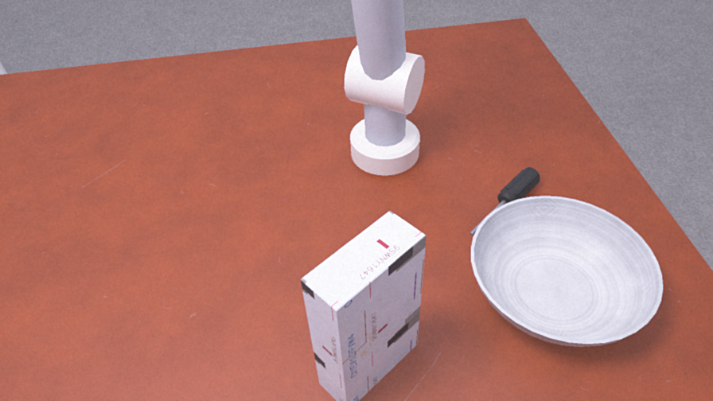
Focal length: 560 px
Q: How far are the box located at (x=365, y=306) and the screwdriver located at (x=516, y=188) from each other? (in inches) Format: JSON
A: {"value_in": 12.3}
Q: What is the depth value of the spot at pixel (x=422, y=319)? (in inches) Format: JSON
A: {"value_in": 21.8}
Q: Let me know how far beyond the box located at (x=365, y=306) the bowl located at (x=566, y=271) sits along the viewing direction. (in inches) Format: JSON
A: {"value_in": 7.0}
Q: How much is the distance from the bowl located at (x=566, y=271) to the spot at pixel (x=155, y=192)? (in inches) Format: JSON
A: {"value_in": 19.4}
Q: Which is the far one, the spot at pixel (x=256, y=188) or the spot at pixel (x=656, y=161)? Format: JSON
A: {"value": "spot at pixel (x=656, y=161)"}
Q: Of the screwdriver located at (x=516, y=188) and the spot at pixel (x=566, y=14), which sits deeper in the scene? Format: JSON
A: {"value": "spot at pixel (x=566, y=14)"}
